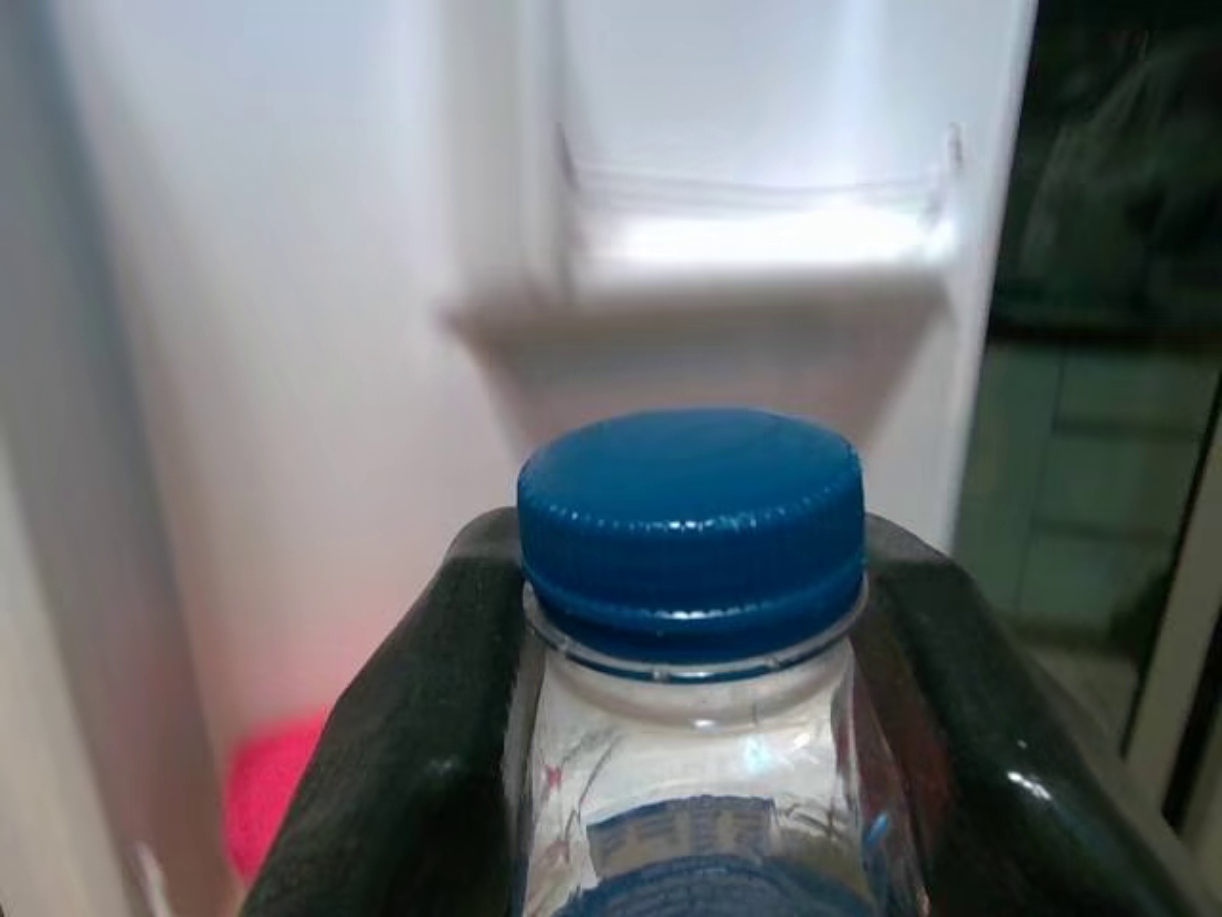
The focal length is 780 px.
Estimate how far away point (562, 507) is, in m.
0.063
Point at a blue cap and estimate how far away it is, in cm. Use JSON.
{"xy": [694, 535], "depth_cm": 5.8}
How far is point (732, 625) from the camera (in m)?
0.060
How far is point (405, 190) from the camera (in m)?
0.217
